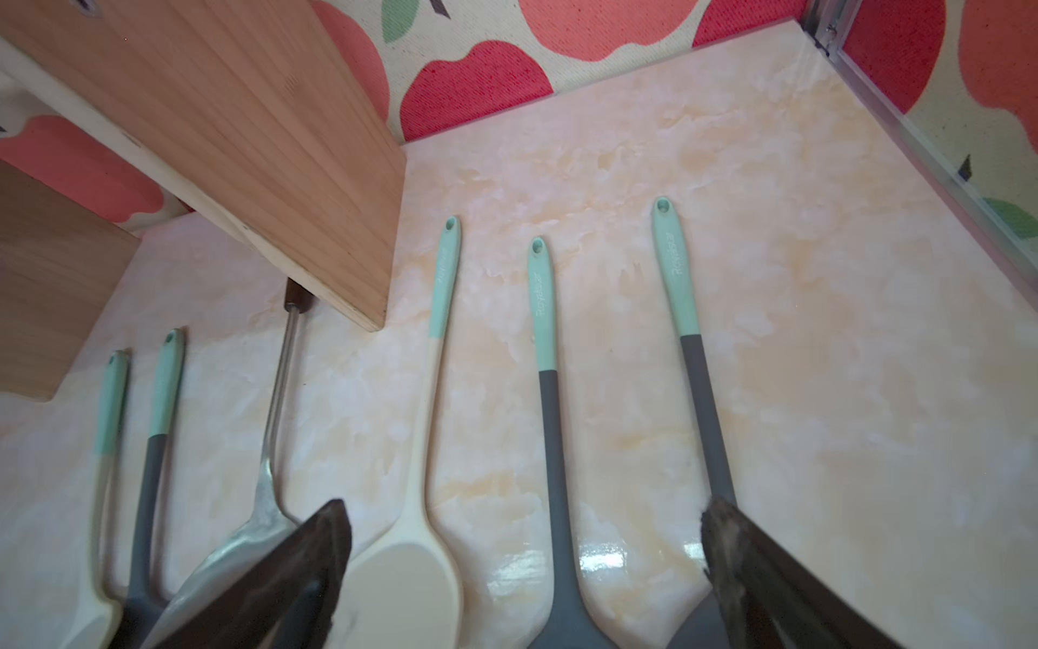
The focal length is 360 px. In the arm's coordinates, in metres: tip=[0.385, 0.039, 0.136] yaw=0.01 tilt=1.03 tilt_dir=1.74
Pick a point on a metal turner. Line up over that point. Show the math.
Metal turner: at (270, 495)
Going straight down, the gripper lands at: (580, 535)
Gap right in the image ≈ -0.217 m
Gap up in the image ≈ 0.024 m
Image right, in the arm's axes = (cos(yaw), sin(yaw)) = (cos(0.01), sin(0.01)) = (1.000, 0.010)
Image up, in the arm's axes = (-sin(yaw), cos(yaw)) = (-0.010, 1.000)
Move = gap right × image right + gap up × image up = -0.217 × (1.000, 0.010) + 0.024 × (-0.010, 1.000) = (-0.217, 0.022) m
New position = tip + move = (0.385, 0.039) + (-0.217, 0.022) = (0.168, 0.061) m
Length of the move = √((-0.217)² + 0.022²) = 0.218 m
Lined up to begin with (within 0.02 m)? 0.218 ≥ 0.02, so no
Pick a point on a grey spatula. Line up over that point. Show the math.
Grey spatula: at (551, 449)
Going straight down, the gripper lands at: (580, 535)
Gap right in the image ≈ -0.012 m
Gap up in the image ≈ 0.040 m
Image right, in the arm's axes = (cos(yaw), sin(yaw)) = (cos(0.01), sin(0.01)) = (1.000, 0.010)
Image up, in the arm's axes = (-sin(yaw), cos(yaw)) = (-0.010, 1.000)
Move = gap right × image right + gap up × image up = -0.012 × (1.000, 0.010) + 0.040 × (-0.010, 1.000) = (-0.012, 0.040) m
New position = tip + move = (0.385, 0.039) + (-0.012, 0.040) = (0.373, 0.079) m
Length of the move = √((-0.012)² + 0.040²) = 0.042 m
Lined up to begin with (within 0.02 m)? 0.042 ≥ 0.02, so no
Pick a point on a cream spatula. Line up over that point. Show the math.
Cream spatula: at (404, 574)
Going straight down, the gripper lands at: (580, 535)
Gap right in the image ≈ -0.100 m
Gap up in the image ≈ -0.017 m
Image right, in the arm's axes = (cos(yaw), sin(yaw)) = (cos(0.01), sin(0.01)) = (1.000, 0.010)
Image up, in the arm's axes = (-sin(yaw), cos(yaw)) = (-0.010, 1.000)
Move = gap right × image right + gap up × image up = -0.100 × (1.000, 0.010) + (-0.017) × (-0.010, 1.000) = (-0.100, -0.018) m
New position = tip + move = (0.385, 0.039) + (-0.100, -0.018) = (0.285, 0.021) m
Length of the move = √((-0.100)² + (-0.018)²) = 0.102 m
Lined up to begin with (within 0.02 m)? 0.102 ≥ 0.02, so no
